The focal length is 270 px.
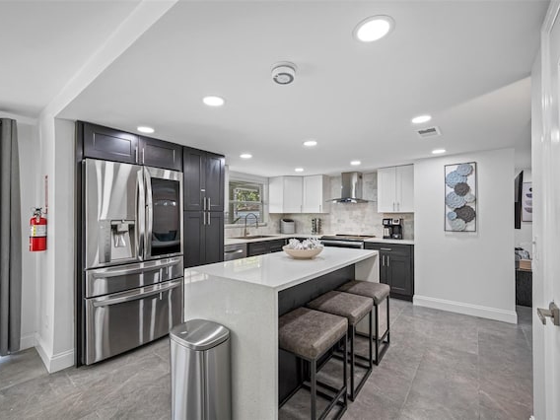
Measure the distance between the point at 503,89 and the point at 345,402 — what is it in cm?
240

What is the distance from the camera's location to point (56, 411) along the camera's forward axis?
1.85 m

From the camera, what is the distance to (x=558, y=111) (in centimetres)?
105

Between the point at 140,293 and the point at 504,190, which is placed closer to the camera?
the point at 140,293

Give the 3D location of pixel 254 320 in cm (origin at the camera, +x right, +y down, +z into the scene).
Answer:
(-15, 64, 153)

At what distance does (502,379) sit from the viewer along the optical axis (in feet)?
7.32

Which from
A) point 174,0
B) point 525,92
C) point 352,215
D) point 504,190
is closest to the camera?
point 174,0

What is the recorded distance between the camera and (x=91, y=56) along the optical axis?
1667mm

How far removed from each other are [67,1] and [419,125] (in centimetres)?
266

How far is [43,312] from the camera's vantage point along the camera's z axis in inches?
103

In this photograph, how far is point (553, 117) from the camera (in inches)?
44.3

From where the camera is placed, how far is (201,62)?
57.6 inches

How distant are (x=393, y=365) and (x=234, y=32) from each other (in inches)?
110

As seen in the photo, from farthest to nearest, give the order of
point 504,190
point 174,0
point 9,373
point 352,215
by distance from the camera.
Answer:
point 352,215, point 504,190, point 9,373, point 174,0

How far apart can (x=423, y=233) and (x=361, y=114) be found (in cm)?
255

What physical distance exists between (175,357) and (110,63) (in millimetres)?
1703

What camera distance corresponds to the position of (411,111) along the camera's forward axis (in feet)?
7.22

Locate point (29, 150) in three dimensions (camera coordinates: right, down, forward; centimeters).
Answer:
(-260, -62, 275)

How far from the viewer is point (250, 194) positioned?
570cm

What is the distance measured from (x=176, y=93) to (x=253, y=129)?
0.95 metres

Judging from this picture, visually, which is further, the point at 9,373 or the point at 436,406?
the point at 9,373

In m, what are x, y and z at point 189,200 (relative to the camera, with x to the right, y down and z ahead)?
(-1.12, -0.12, 3.29)

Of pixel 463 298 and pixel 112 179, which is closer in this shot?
pixel 112 179
